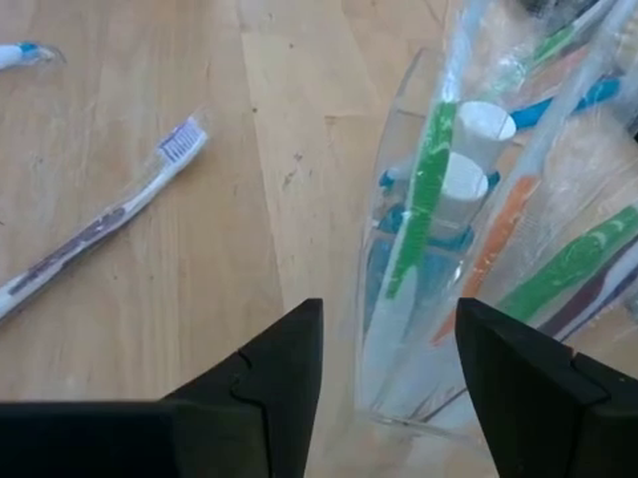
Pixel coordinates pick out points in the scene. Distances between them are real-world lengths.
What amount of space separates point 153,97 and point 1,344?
0.167 m

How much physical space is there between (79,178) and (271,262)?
0.370ft

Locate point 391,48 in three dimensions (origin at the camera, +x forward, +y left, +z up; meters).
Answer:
(0.355, -0.061, 0.159)

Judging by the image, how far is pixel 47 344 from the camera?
18.4 cm

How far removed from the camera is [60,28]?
1.009ft

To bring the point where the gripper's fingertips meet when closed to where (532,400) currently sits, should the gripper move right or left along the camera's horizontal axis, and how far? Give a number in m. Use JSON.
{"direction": "right", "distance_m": 0.017}

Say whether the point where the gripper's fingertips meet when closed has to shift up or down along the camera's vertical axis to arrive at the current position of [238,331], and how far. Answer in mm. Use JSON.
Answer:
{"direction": "down", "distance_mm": 23}

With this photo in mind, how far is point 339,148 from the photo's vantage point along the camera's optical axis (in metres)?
0.277

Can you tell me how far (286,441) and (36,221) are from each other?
201 mm

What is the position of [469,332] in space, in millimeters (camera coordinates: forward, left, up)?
(93, -34, -21)

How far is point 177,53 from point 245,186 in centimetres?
13.2

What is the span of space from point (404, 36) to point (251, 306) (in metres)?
0.286

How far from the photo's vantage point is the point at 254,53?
0.324 metres

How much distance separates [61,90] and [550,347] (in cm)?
30.1

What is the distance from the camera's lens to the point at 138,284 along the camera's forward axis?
0.671 ft

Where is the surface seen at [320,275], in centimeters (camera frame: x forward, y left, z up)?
(22.0, -0.1, -1.9)

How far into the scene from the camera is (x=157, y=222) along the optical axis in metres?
0.226

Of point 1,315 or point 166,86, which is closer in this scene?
point 1,315

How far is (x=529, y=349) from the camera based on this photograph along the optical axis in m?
0.073

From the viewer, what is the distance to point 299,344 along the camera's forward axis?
78 millimetres

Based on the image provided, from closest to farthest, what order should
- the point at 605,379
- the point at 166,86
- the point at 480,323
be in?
the point at 605,379 → the point at 480,323 → the point at 166,86

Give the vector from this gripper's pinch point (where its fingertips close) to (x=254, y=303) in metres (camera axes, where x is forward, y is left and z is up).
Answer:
(0.098, 0.048, -0.011)

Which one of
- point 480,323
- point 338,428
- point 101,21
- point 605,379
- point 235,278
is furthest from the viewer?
point 101,21

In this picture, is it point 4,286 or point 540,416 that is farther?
point 4,286

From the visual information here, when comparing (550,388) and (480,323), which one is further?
(480,323)

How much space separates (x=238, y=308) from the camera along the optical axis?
20.4cm

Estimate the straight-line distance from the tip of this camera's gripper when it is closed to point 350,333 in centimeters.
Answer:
9.9
